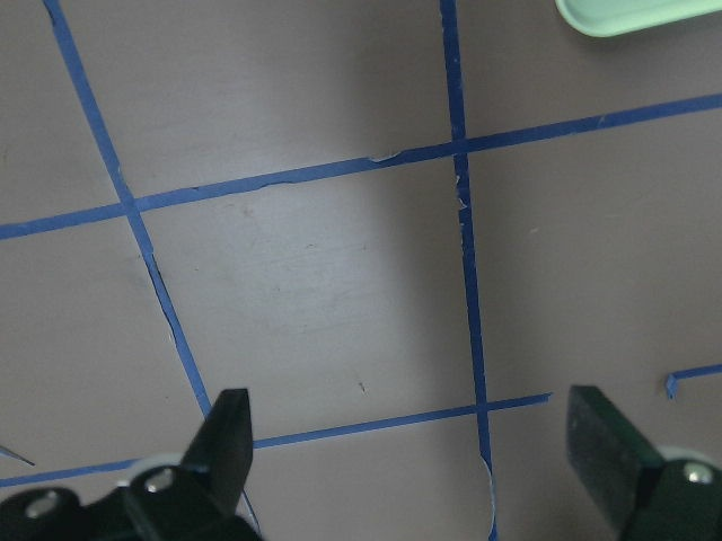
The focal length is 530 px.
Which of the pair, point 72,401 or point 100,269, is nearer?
point 100,269

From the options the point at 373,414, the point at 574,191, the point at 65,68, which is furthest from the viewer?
the point at 373,414

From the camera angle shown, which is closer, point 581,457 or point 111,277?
point 581,457

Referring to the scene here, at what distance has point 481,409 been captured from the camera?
47.5 cm

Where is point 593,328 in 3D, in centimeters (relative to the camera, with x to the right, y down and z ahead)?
(18.7, 5.0, 44.3)

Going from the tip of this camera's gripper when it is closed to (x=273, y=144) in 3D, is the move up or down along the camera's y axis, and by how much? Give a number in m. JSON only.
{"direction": "up", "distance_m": 0.124}

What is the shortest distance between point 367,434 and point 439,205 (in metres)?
0.225

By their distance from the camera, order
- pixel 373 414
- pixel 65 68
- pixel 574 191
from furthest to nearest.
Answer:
pixel 373 414
pixel 574 191
pixel 65 68

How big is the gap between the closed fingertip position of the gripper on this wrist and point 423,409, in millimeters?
327

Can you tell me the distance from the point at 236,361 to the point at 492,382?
0.220 m

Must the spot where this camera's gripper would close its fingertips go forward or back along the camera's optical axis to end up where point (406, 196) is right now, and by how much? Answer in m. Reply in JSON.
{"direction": "forward", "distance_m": 0.225}

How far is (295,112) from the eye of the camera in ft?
1.165

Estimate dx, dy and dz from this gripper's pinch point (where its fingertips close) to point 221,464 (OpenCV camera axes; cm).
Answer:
(-4.4, 0.5, -4.3)

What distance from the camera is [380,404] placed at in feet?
1.531

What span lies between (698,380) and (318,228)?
1.202 ft

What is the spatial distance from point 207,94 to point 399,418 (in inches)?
12.26

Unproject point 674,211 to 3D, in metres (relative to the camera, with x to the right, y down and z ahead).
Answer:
(0.230, -0.044, 0.400)

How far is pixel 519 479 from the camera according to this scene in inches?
20.31

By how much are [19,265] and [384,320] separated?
0.279 metres

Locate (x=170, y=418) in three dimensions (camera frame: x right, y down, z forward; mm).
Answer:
(-175, 132, 463)

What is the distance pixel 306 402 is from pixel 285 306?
9.9cm

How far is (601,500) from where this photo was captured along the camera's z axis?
12.3 cm

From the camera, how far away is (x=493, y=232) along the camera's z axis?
0.400 metres

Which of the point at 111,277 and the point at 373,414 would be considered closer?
the point at 111,277

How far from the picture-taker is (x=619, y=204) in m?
0.395

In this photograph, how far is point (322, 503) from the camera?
51.8 cm

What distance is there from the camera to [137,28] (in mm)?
329
